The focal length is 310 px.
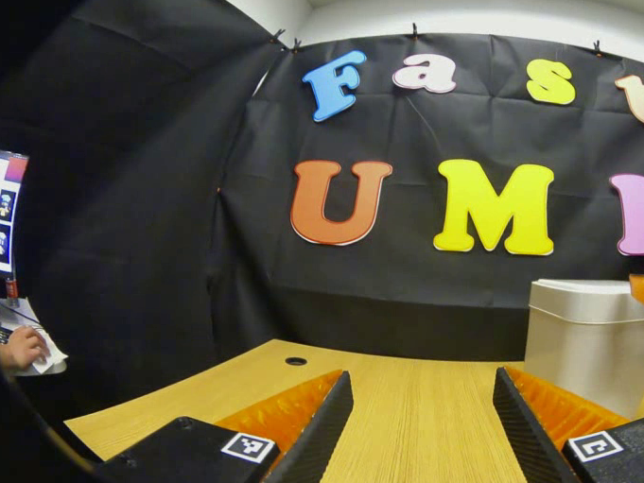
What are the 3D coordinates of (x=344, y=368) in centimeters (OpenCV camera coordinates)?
(3.3, 32.1, 63.1)

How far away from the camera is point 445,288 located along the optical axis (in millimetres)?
701

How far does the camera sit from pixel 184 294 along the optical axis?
80.8 cm

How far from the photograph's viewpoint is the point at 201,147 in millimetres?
852

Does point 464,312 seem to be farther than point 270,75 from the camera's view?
No

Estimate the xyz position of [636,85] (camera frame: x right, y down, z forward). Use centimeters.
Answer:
(108.5, -73.4, 51.1)

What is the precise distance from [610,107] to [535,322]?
970 millimetres

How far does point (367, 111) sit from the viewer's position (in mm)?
866

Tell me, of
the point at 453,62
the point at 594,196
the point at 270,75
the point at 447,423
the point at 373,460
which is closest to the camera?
the point at 373,460

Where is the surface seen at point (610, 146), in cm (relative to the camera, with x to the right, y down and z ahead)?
(86.5, -37.4, 58.0)

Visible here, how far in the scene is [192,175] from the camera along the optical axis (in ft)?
2.743

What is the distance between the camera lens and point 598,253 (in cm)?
56.7

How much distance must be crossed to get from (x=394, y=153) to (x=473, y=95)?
0.351 meters

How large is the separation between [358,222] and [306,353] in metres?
0.411

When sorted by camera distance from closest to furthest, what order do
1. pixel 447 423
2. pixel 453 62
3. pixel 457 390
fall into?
pixel 447 423, pixel 457 390, pixel 453 62

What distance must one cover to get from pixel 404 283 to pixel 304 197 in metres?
0.391

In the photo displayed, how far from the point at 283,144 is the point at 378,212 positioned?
0.406 metres

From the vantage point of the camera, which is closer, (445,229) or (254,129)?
(445,229)

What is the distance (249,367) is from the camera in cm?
60.4

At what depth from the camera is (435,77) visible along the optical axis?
818mm

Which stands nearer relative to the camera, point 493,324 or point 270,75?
point 493,324

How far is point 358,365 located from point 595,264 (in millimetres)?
711

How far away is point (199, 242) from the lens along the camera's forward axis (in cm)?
85.8
